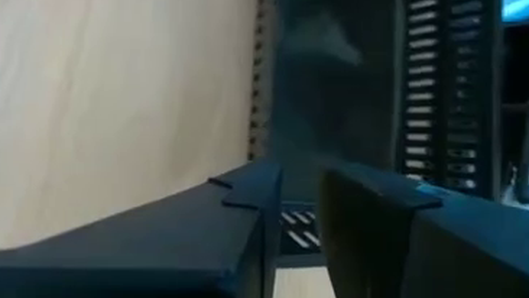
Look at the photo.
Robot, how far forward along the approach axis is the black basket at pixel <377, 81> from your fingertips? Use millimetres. 145 millimetres
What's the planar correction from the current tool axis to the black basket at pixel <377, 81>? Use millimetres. Right: 58 millimetres, down: 21 millimetres
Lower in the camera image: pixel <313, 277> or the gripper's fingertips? Pixel <313, 277>
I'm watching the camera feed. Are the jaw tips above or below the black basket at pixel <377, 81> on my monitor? Below
